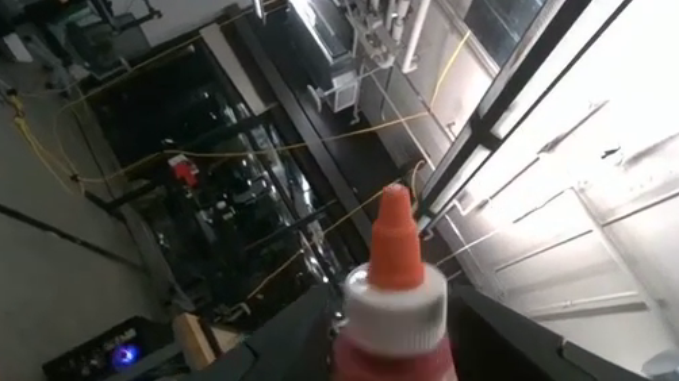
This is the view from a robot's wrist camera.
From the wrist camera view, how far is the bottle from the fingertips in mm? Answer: The fingertips are 15 mm from the bottle.
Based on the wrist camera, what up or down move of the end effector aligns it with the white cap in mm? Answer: Move 3 mm down.
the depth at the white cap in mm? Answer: Looks like 109 mm.
